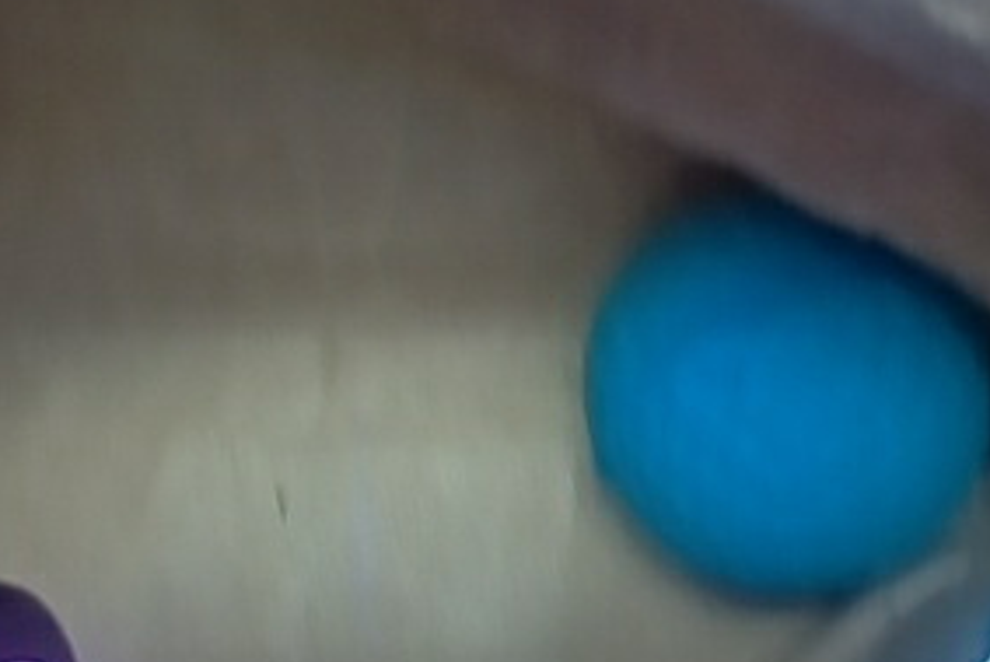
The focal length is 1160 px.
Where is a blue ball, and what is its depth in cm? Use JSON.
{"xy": [785, 380], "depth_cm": 10.4}
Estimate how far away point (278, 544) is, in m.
0.129
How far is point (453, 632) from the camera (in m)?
0.128
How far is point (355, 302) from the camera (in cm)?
13.5
